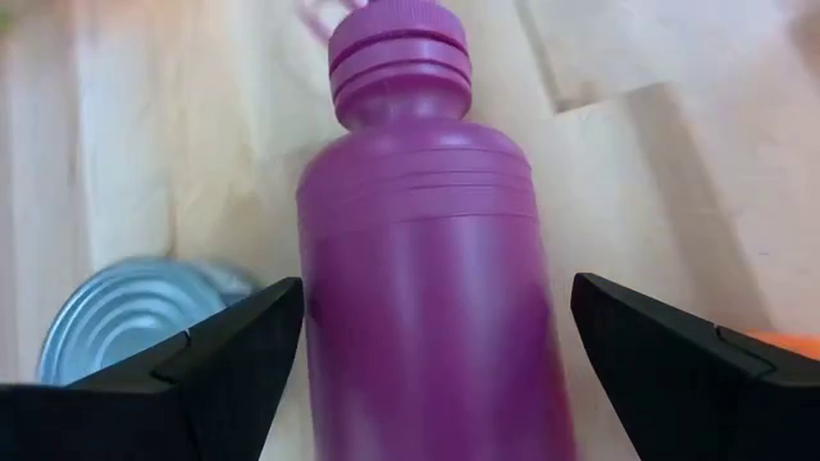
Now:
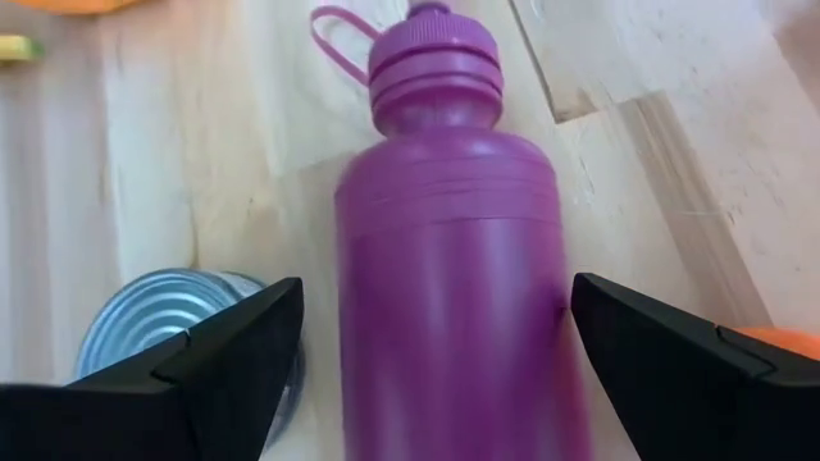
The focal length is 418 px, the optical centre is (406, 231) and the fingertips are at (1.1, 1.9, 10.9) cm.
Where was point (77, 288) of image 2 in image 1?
[44, 276]
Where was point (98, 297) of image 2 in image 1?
[65, 287]
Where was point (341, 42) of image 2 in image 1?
[330, 16]
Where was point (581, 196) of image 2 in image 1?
[580, 190]
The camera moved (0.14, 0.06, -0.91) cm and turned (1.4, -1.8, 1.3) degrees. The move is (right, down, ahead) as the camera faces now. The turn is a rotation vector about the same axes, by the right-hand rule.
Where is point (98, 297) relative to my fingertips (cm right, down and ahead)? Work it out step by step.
Same point in image 1: (65, 287)
Lens distortion: small
Corrected for the turn = (65, 287) rotated by (-1.4, 1.8, -1.3) degrees = (87, 303)
Parallax in x = 87 - 98 = -11 px
Pixels from centre = 87 - 406 = -319 px
Depth = (focal length * move right - pixels from centre * move ahead) / parallax = (418 * 0.14 - (-319) * (-0.91)) / (-11) = (58.52 - 290.29) / (-11) = -231.77 / (-11) = 21.1 cm
Right of the camera ~ -15.8 cm
Down from the camera ~ 3.4 cm
Offset = (right, down, depth) - fingertips = (-15.8, 3.4, 21.1) - (1.1, 1.9, 10.9) = (-16.9, 1.5, 10.2) cm
Between the fingers? no
